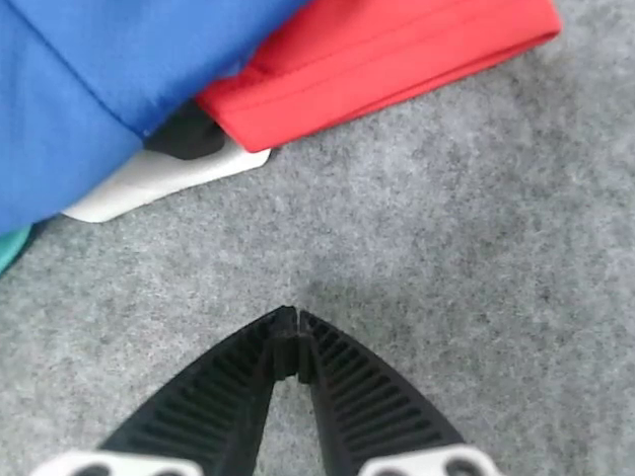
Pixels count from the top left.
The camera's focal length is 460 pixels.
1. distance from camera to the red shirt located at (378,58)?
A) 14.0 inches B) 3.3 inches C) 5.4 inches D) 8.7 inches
C
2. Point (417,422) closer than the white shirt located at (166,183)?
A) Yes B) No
A
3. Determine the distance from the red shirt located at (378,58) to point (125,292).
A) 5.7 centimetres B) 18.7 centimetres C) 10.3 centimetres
C
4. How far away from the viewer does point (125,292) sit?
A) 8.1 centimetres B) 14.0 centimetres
B
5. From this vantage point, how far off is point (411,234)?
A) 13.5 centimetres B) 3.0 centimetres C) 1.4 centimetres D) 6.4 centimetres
A
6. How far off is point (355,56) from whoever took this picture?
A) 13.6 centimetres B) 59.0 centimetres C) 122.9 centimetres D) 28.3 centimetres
A
